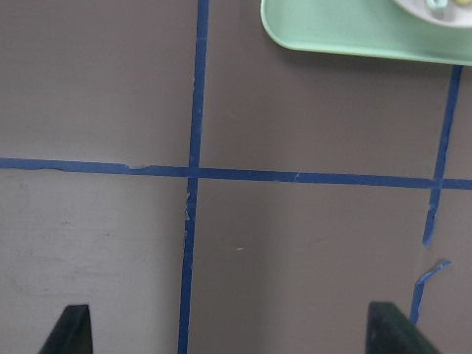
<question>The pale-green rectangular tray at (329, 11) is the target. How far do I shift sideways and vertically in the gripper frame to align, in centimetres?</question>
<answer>Move 10.2 cm right and 15.5 cm up.</answer>
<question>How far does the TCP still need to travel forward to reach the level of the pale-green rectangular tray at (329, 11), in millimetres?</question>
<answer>Roughly 289 mm.</answer>
